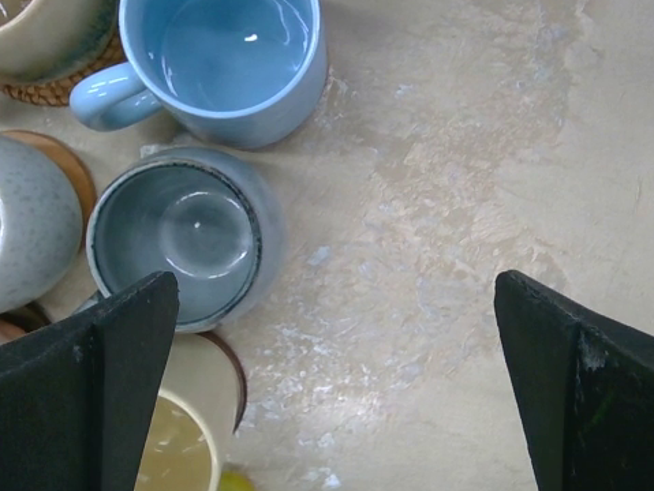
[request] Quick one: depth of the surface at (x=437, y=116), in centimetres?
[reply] 34.2 cm
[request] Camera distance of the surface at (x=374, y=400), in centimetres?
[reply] 35.6 cm
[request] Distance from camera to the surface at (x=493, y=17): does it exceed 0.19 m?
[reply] Yes
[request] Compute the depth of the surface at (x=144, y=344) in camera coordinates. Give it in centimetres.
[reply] 12.7 cm
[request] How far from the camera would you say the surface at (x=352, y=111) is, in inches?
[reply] 13.3 in
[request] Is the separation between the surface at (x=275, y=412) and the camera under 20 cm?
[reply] No
